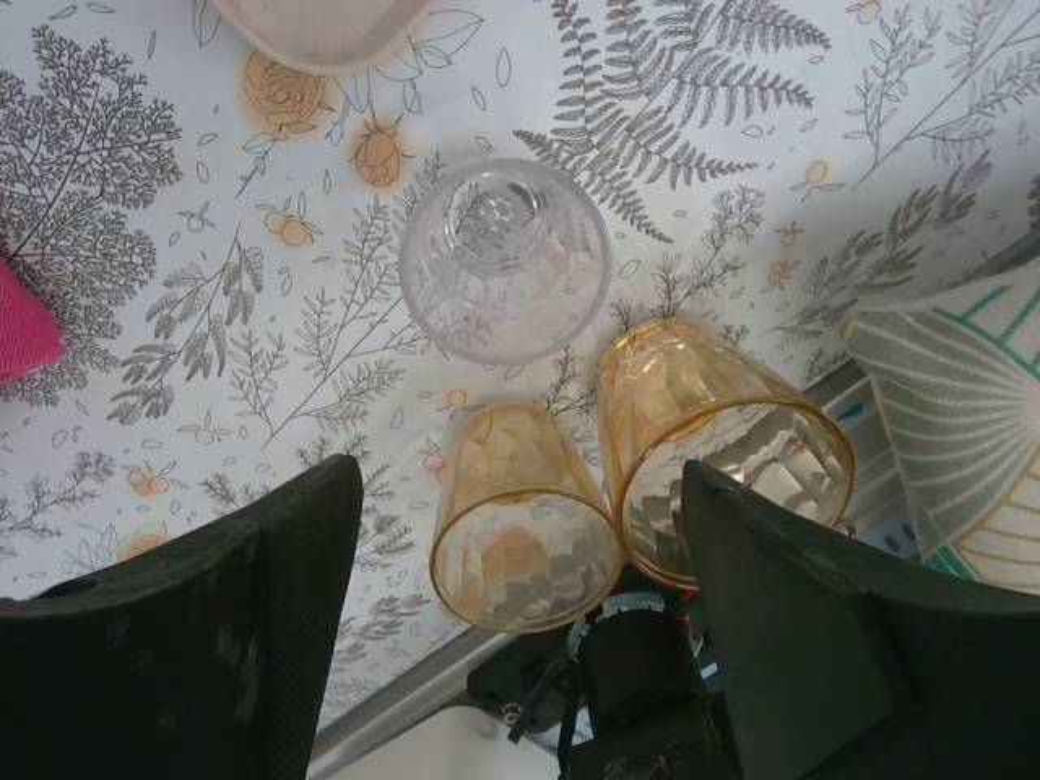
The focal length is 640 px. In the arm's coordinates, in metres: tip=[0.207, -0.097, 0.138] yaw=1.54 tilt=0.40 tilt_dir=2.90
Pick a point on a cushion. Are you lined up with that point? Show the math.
Cushion: pixel (951, 358)
Spot straight below the gripper: (497, 299)
Gap right in the image ≈ 0.146 m
Gap up in the image ≈ -0.004 m
Image right, in the arm's axes = (cos(yaw), sin(yaw)) = (cos(1.54), sin(1.54)) = (0.031, 1.000)
Image up, in the arm's axes = (-sin(yaw), cos(yaw)) = (-1.000, 0.031)
Move = gap right · image right + gap up · image up = 0.146 · (0.031, 1.000) + (-0.004) · (-1.000, 0.031) = (0.009, 0.146) m
Target = tip + move = (0.207, -0.097) + (0.009, 0.146) = (0.216, 0.049) m
Distance to move = √(0.009² + 0.146²) = 0.146 m
Lined up (within 0.02 m)? 0.146 ≥ 0.02, so no
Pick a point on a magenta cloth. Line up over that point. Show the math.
Magenta cloth: pixel (30, 340)
Spot straight below the gripper: (497, 299)
Gap right in the image ≈ -0.177 m
Gap up in the image ≈ -0.004 m
Image right, in the arm's axes = (cos(yaw), sin(yaw)) = (cos(1.54), sin(1.54)) = (0.031, 1.000)
Image up, in the arm's axes = (-sin(yaw), cos(yaw)) = (-1.000, 0.031)
Move = gap right · image right + gap up · image up = -0.177 · (0.031, 1.000) + (-0.004) · (-1.000, 0.031) = (-0.001, -0.177) m
Target = tip + move = (0.207, -0.097) + (-0.001, -0.177) = (0.206, -0.274) m
Distance to move = √((-0.001)² + (-0.177)²) = 0.177 m
Lined up before moving (within 0.02 m)? 0.177 ≥ 0.02, so no
